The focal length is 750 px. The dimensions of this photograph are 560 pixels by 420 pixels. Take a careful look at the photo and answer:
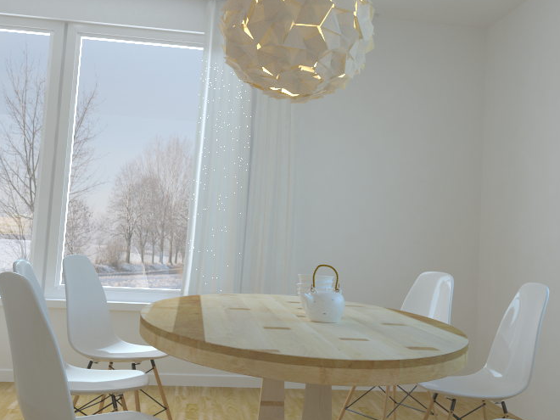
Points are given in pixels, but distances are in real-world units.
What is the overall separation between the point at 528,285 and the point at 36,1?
3.84m

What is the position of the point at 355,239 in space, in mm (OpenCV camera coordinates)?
(541, 212, 5395)

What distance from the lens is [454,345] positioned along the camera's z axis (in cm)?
230

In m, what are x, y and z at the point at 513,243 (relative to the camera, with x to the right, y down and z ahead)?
(1.54, 0.22, 4.90)

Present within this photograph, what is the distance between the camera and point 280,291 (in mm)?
5240

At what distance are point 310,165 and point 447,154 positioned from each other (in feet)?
3.38

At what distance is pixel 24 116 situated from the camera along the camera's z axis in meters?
5.26

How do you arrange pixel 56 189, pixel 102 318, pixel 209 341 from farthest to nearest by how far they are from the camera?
pixel 56 189 → pixel 102 318 → pixel 209 341

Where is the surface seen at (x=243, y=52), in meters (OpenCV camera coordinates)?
(-0.14, -0.62, 2.92)

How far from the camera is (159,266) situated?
5.33 m

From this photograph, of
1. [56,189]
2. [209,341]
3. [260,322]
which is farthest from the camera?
[56,189]

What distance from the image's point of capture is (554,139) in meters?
4.40

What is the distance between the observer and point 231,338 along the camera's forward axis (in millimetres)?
2205

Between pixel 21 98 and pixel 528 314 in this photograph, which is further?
pixel 21 98

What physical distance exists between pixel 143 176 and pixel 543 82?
276 centimetres

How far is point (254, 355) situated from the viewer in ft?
6.56

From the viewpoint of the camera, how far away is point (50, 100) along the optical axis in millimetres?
5249

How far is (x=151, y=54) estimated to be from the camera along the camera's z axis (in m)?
5.37

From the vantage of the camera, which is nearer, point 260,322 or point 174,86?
point 260,322

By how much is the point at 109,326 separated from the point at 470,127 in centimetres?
309

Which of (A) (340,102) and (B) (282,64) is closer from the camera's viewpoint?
(B) (282,64)

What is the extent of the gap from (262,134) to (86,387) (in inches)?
110

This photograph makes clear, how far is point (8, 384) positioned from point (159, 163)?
1744 millimetres
